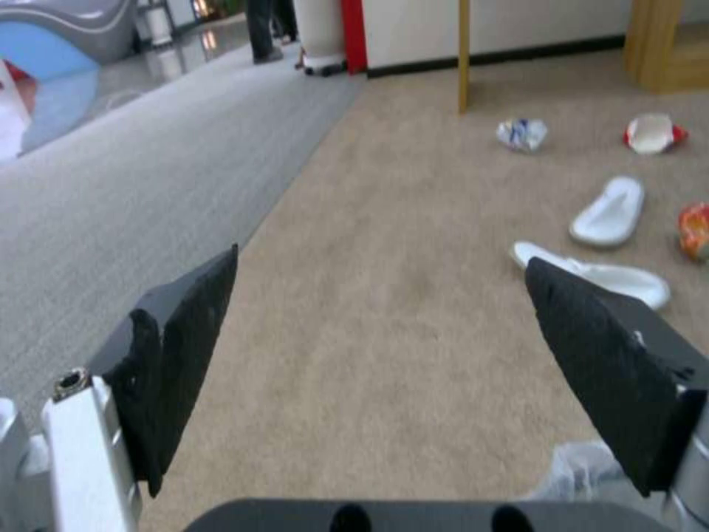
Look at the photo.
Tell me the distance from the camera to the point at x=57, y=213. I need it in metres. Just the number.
1.5
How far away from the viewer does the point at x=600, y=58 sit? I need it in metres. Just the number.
1.7
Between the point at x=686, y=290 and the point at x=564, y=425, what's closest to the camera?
point at x=564, y=425
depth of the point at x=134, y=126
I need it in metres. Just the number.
2.4
